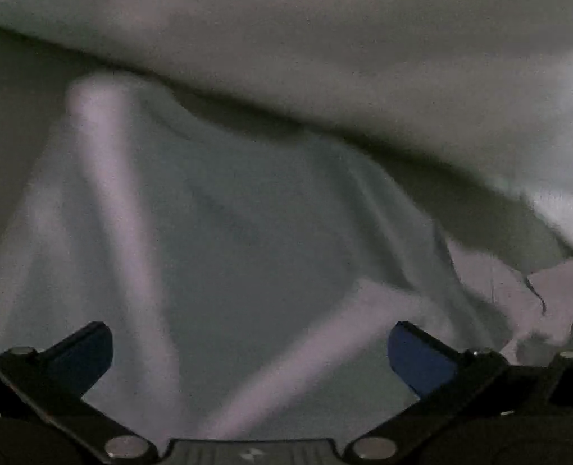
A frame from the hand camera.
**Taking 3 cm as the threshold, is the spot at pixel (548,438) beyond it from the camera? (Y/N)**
Y

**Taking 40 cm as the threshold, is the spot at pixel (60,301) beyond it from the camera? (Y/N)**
N

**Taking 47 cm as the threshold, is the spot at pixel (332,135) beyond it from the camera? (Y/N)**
N

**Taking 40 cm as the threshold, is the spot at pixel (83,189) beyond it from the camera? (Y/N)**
N

